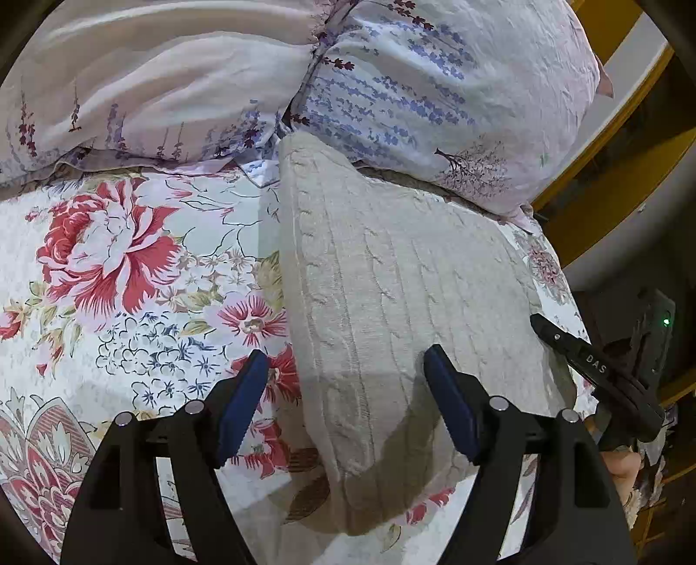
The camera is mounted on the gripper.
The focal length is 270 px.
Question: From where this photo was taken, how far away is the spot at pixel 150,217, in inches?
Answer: Roughly 5.6 in.

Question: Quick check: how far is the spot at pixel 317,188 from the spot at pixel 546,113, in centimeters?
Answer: The distance is about 31.1 cm.

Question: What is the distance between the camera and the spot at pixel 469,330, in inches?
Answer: About 6.2 in from the camera.

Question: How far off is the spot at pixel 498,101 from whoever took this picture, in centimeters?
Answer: The depth is 20.1 cm.

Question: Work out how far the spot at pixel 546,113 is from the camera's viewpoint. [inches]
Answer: Close to 8.3 in.

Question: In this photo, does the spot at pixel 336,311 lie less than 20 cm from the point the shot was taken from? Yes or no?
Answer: yes

